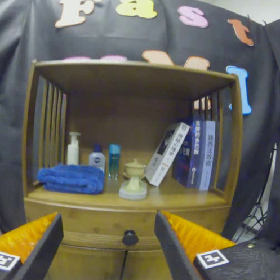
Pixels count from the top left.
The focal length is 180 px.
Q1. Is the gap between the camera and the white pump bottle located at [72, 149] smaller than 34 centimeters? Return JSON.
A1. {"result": false}

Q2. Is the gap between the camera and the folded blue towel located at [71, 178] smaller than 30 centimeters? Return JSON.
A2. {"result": false}

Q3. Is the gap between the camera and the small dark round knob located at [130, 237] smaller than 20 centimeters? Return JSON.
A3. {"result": false}

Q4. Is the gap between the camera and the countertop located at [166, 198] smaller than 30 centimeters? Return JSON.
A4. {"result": false}

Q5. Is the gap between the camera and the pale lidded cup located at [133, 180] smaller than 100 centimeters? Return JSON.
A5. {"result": true}

